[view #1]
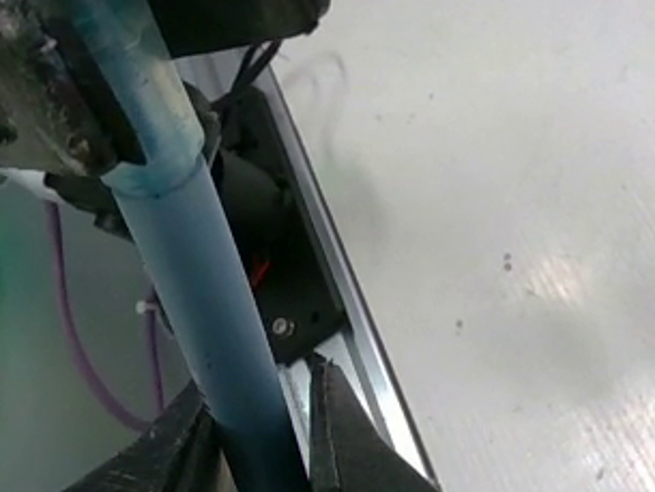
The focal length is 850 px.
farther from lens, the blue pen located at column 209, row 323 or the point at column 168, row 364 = point at column 168, row 364
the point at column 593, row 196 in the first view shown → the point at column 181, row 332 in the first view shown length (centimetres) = 34
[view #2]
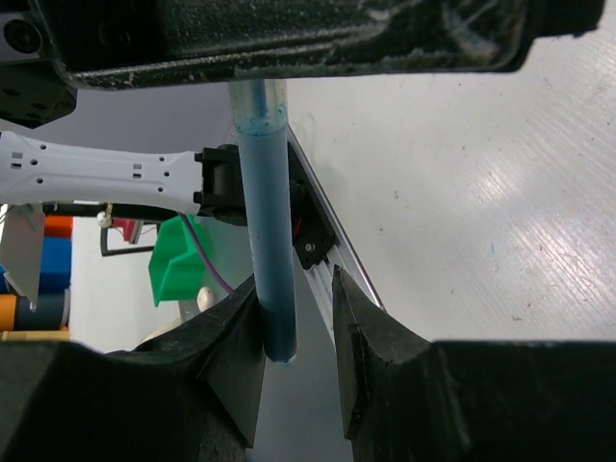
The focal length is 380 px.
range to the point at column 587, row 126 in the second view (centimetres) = 26
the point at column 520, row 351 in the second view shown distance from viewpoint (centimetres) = 3
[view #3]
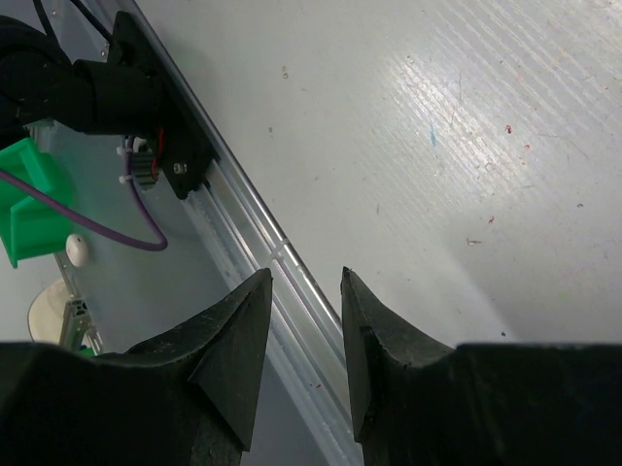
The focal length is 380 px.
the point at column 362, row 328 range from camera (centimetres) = 9
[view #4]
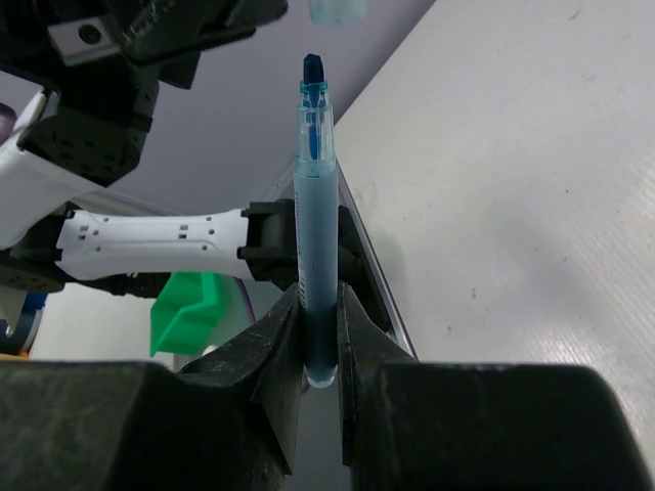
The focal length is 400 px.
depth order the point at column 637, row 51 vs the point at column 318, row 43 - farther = point at column 318, row 43
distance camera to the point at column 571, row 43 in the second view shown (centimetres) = 27
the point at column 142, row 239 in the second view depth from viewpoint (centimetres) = 179
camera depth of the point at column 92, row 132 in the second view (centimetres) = 66
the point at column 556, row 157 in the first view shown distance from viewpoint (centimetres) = 44
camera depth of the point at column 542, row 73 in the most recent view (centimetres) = 39
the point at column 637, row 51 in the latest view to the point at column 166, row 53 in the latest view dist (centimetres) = 37
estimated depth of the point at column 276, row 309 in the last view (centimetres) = 11
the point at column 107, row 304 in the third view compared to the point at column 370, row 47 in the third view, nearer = point at column 370, row 47 in the third view
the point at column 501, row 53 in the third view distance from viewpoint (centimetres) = 17
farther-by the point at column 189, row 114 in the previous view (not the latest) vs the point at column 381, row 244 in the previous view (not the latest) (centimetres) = 10
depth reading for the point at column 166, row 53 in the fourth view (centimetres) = 13
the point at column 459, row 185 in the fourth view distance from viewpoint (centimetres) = 43
